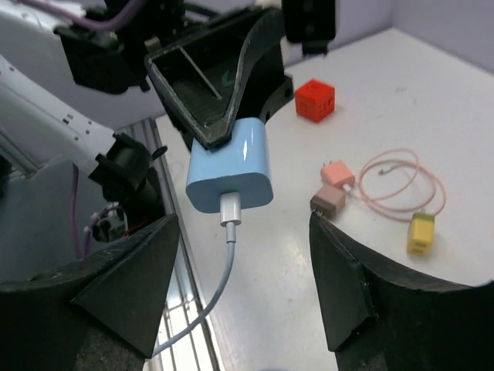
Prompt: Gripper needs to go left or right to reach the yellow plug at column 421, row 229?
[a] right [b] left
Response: a

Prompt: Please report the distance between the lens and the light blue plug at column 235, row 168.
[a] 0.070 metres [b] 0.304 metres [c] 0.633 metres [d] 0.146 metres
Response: d

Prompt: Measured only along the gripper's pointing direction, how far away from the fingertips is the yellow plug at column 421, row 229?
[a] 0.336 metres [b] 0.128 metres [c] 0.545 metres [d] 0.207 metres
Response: b

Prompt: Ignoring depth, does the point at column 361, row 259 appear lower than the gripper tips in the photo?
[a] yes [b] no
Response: a

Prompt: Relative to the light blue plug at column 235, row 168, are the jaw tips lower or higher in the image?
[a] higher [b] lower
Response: b

